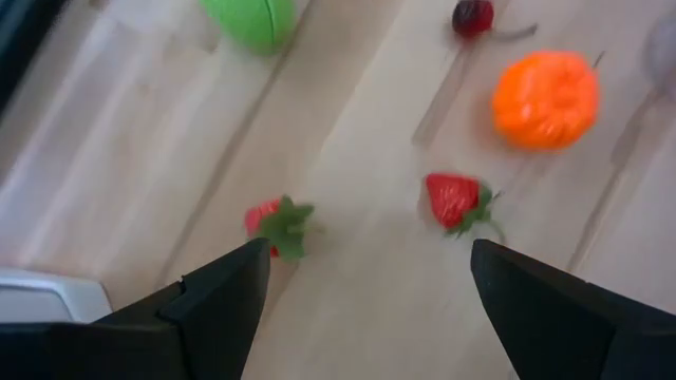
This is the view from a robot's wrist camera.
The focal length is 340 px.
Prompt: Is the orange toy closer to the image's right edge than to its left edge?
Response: yes

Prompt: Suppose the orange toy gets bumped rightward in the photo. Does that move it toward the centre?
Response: no

